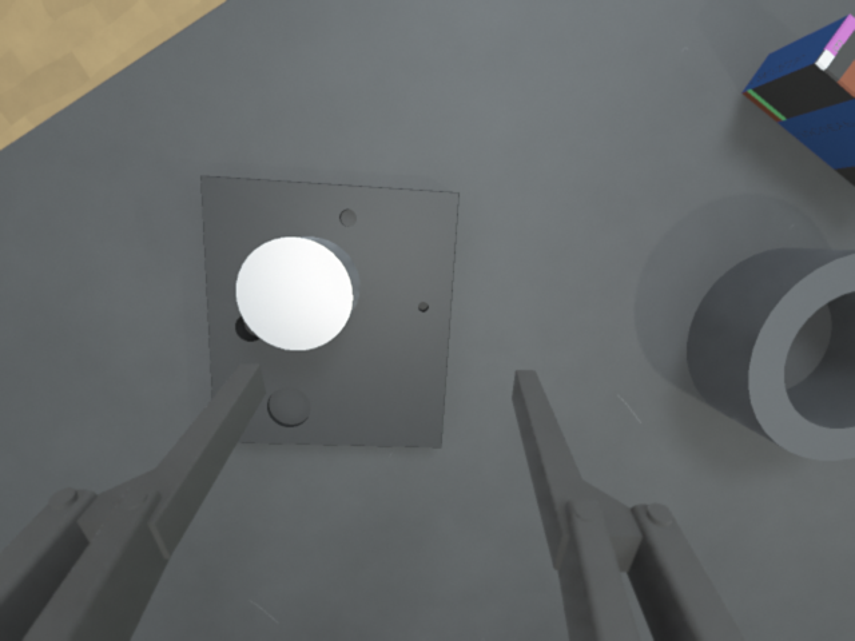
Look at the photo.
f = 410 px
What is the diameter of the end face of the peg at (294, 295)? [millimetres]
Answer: 52
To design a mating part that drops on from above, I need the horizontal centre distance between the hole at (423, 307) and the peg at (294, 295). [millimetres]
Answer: 62
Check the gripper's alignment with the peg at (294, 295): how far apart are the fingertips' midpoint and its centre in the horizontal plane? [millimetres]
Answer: 49
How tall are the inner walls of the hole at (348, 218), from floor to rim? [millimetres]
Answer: 5
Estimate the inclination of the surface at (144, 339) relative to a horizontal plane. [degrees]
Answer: 0
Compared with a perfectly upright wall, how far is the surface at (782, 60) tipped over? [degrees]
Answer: 0
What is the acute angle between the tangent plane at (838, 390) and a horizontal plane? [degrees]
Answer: 90
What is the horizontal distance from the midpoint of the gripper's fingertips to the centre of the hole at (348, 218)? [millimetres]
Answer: 61
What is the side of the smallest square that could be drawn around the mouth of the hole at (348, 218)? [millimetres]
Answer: 9
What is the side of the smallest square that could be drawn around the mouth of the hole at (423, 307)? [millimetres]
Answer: 6
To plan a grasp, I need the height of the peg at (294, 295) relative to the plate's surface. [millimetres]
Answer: 37
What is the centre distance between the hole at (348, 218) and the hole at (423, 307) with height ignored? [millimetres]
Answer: 62
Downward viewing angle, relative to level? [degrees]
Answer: 78
